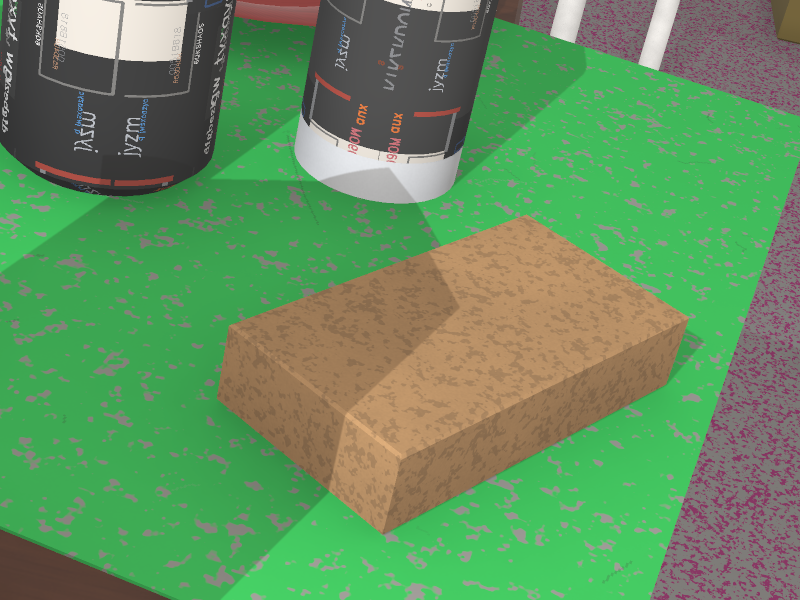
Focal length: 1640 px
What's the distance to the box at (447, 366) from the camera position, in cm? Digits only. 41.7
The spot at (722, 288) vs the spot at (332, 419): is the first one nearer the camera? no
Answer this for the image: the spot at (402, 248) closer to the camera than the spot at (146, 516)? no
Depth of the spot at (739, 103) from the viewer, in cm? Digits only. 65.7
